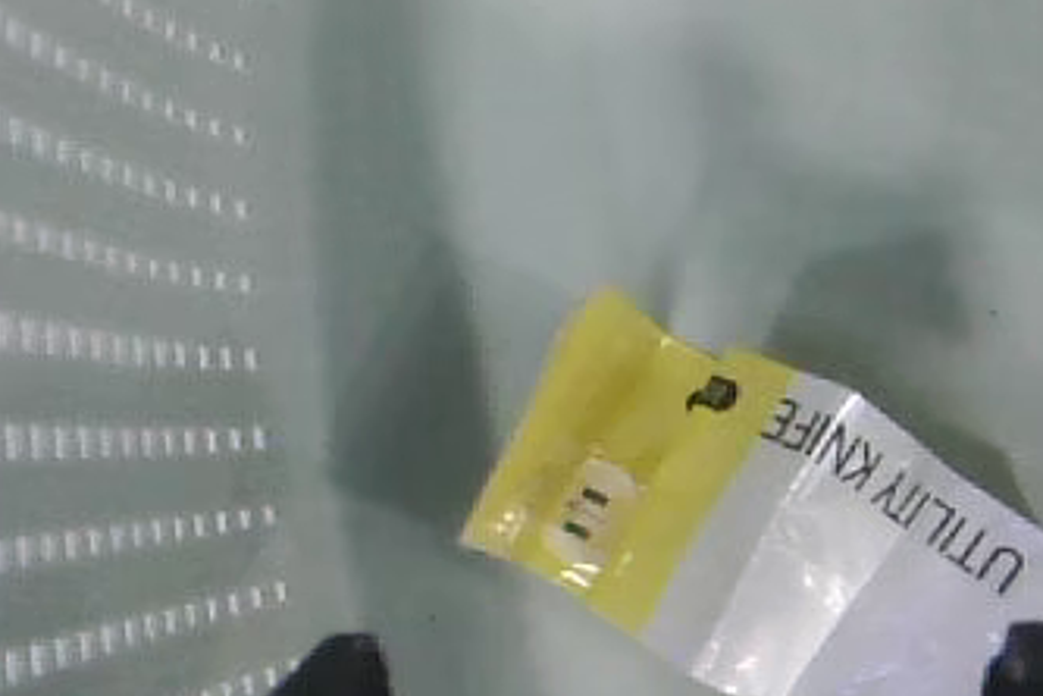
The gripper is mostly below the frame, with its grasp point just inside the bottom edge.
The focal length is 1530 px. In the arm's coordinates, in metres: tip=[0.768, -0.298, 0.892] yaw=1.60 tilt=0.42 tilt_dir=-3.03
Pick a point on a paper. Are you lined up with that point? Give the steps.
Paper: at (778, 553)
Where the gripper would land: (689, 555)
Gap right in the picture ≈ 0.011 m
Gap up in the picture ≈ 0.001 m
Picture right, in the arm's axes = (cos(yaw), sin(yaw)) = (cos(1.60), sin(1.60)) = (-0.029, 1.000)
Picture up, in the arm's axes = (-sin(yaw), cos(yaw)) = (-1.000, -0.029)
Move = gap right × picture right + gap up × picture up = 0.011 × (-0.029, 1.000) + 0.001 × (-1.000, -0.029) = (-0.001, 0.011) m
Target = tip + move = (0.768, -0.298) + (-0.001, 0.011) = (0.767, -0.287) m
Length of the move = √((-0.001)² + 0.011²) = 0.011 m
Lined up (within 0.02 m)? 0.011 < 0.02, so yes
